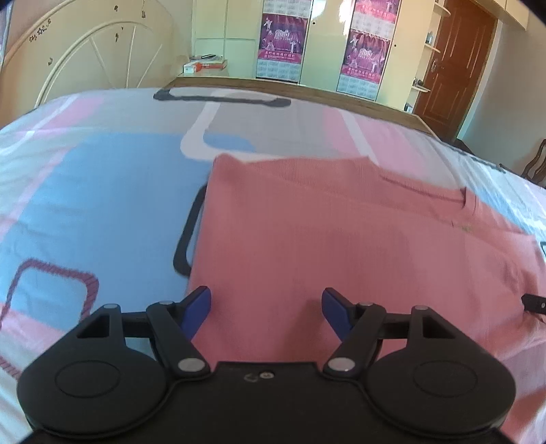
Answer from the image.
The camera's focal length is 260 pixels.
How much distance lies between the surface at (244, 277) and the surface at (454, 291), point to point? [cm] 18.0 cm
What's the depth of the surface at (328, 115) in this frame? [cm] 38.8 cm
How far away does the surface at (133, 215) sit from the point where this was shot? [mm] 204 mm
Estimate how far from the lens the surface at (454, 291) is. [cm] 17.3 cm
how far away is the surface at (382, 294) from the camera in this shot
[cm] 17.1 cm
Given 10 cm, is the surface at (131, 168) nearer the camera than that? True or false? false
